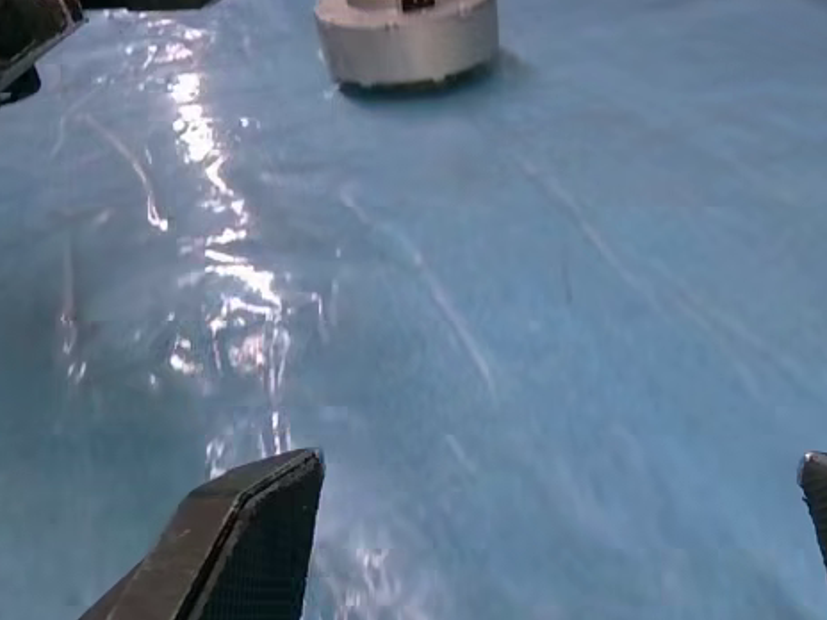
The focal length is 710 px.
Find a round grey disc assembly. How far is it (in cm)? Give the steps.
Pixel: (389, 31)
Edge pixels: (319, 32), (498, 32)
Span in the image = 498 - 319 = 179 px
Actual span ≈ 8.9 cm
Depth = focal length · actual span / span in the image = 710 · 8.9 / 179 = 35.3 cm
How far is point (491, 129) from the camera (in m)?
0.31
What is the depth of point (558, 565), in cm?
15.2
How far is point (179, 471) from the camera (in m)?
0.18
